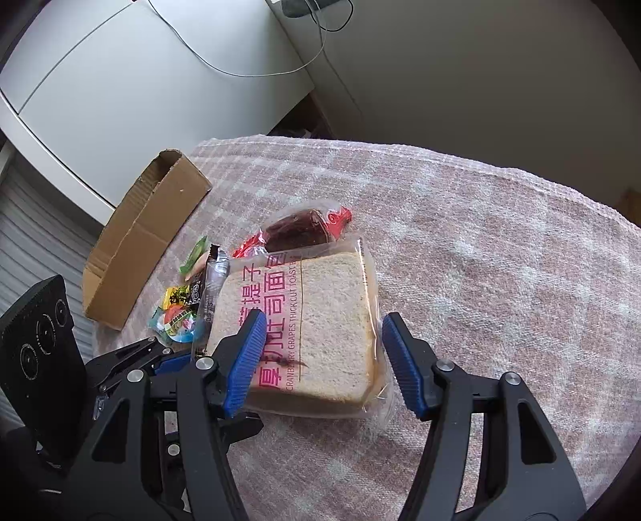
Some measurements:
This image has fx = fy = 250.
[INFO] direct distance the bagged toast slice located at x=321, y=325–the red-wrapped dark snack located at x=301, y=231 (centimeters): 6.2
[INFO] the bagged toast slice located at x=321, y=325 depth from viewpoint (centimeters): 11.2
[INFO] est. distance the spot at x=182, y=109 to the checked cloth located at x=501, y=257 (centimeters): 57.6
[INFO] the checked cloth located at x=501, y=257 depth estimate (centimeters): 12.4
